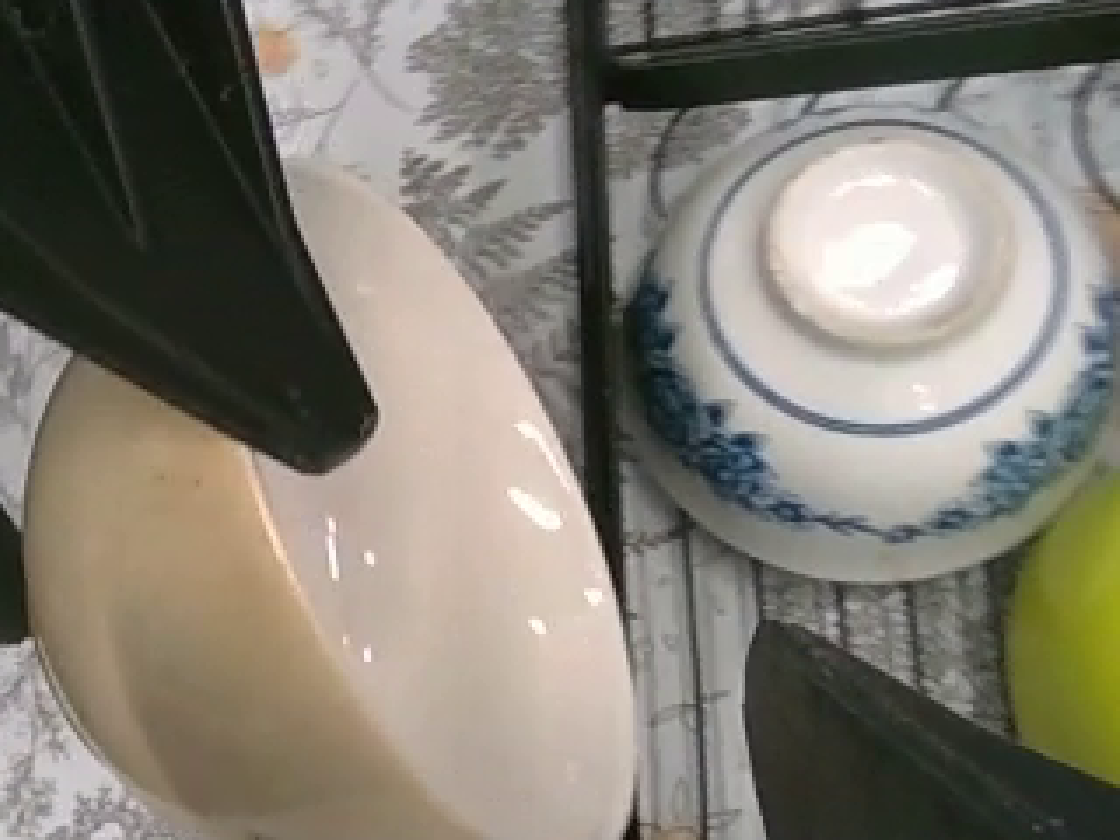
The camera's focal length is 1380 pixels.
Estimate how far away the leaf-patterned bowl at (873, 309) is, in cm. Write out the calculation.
True size ≈ 10.3 cm
Opposite edges: (871, 113), (871, 579)
Apparent size = 579 - 113 = 466 px
Distance from the camera = focal length * true size / apparent size = 1380 * 10.3 / 466 = 30.5 cm
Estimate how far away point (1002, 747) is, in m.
0.105
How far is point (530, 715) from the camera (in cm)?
18.7
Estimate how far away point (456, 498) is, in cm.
19.4
